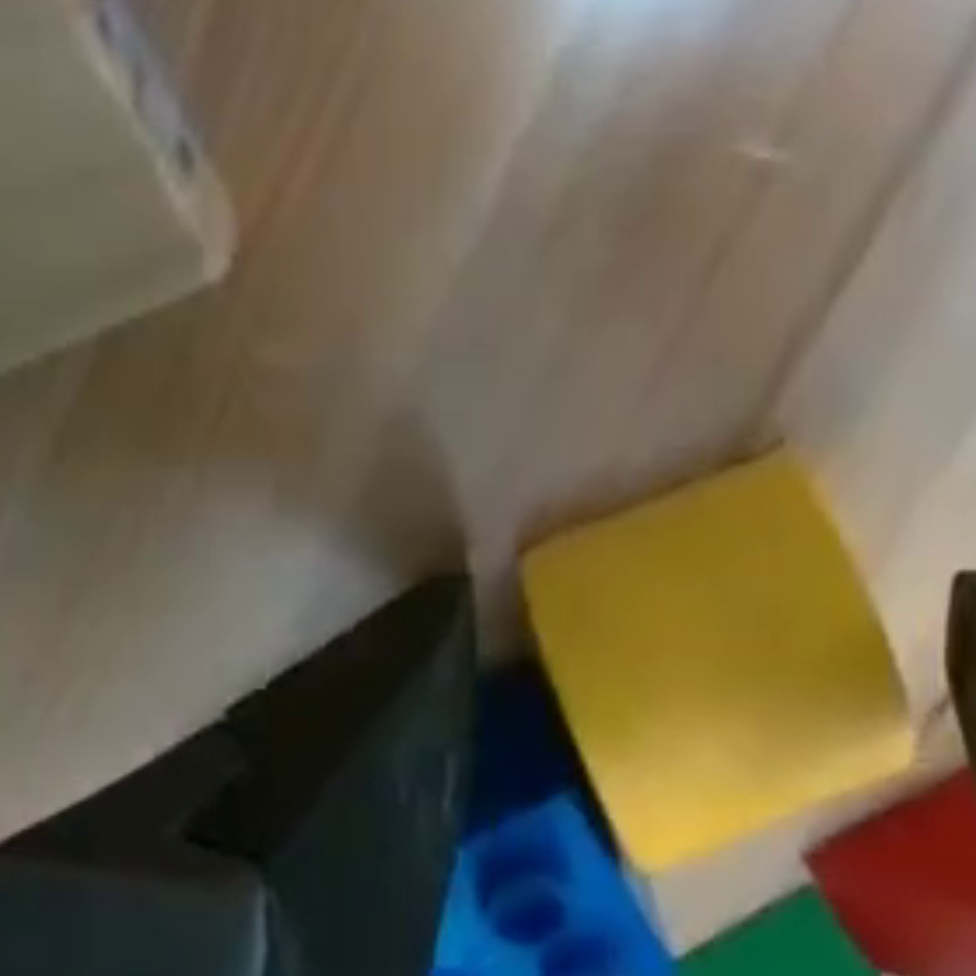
Question: If a grasp were aimed at the exact centre of this view, on which side of the gripper would the yellow block at 708,655 be, left or right?
Answer: right

Question: If the yellow block at 708,655 were turned to face the red block at 942,886, would it be facing to the left or right in the photo?
Answer: right

Question: If the items were numbered upward starting from the bottom of the picture, which of the blue brick at 540,886 or the yellow block at 708,655 gets the smaller number?
Answer: the blue brick

Question: Which way do you tap the blue brick at 540,886, right or left in this view, to open the gap between it and the red block at 942,886?
Answer: left

Question: Which of the yellow block at 708,655 or the red block at 942,886 sits with a smaller gap to the image's upper border?
Answer: the yellow block

